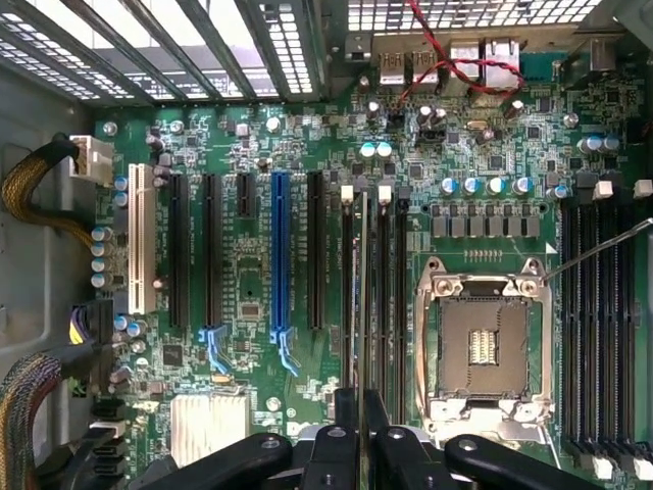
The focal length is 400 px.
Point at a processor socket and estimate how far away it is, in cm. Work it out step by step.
Location: (485, 346)
Endpoints: (414, 350), (551, 350)
Apparent size = 551 - 414 = 137 px
Actual size ≈ 7.8 cm
Distance from the camera = focal length * actual size / apparent size = 400 * 7.8 / 137 = 22.8 cm
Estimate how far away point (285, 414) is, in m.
0.238
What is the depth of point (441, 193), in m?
0.232
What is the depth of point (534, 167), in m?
0.229
